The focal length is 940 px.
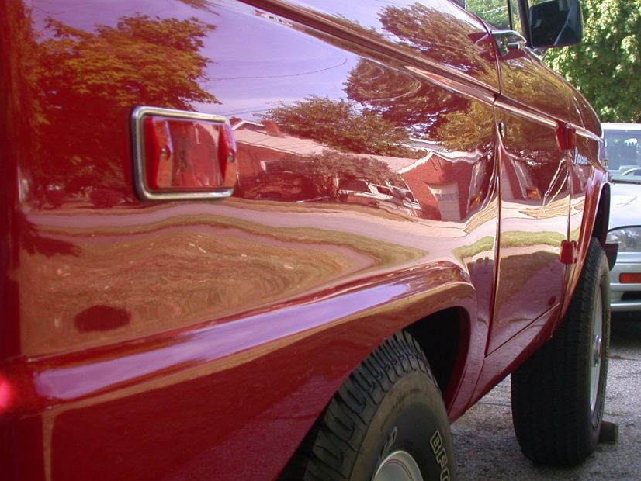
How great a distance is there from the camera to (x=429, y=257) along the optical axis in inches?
72.9

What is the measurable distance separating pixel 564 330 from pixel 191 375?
2.78 metres

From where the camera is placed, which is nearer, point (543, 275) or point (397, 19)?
point (397, 19)

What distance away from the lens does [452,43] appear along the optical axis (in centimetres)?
216

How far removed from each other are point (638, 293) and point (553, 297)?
11.7 ft

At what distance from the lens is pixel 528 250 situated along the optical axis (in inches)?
108

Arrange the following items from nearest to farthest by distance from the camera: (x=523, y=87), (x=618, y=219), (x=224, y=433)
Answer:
(x=224, y=433) → (x=523, y=87) → (x=618, y=219)

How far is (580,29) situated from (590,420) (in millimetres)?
1640

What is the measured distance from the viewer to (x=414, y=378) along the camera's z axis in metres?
1.79

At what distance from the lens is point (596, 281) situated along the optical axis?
383cm

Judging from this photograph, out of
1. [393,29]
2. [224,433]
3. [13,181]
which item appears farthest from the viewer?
[393,29]

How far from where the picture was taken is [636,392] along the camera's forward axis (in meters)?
5.34

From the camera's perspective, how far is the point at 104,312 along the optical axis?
3.45 ft

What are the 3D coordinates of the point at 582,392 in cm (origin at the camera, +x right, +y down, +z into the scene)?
(103, 60, 368)

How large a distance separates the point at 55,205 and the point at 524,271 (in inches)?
76.1

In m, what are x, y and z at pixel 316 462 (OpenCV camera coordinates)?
(-0.01, 0.35, 1.49)

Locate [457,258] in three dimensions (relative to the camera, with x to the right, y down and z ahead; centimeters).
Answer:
(30, 4, 204)

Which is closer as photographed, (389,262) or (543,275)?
(389,262)

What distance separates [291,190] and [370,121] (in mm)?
348

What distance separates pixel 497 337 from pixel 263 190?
54.2 inches

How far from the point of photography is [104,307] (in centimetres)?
105

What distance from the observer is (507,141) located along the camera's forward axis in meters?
2.55

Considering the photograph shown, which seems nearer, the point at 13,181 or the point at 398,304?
the point at 13,181
